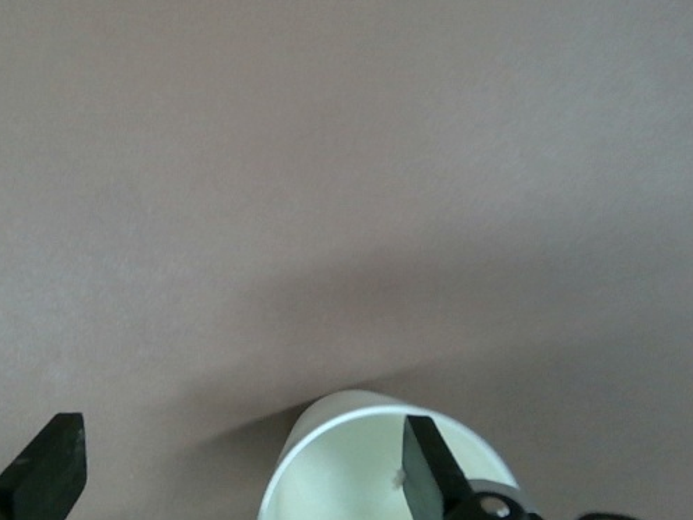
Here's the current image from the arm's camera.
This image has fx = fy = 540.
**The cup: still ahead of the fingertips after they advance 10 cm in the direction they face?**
no

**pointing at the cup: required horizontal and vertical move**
right: 3.4 cm, down: 5.7 cm

